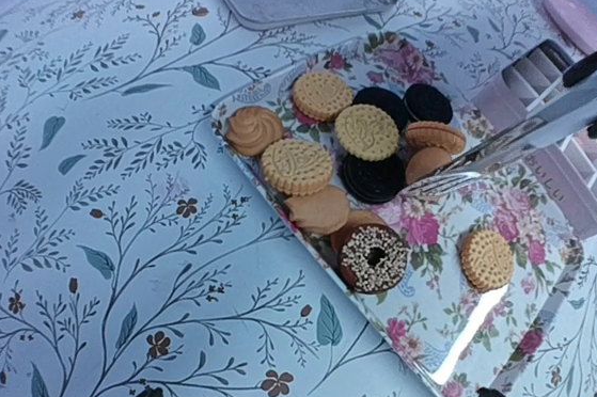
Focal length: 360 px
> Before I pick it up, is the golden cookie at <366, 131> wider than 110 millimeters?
no
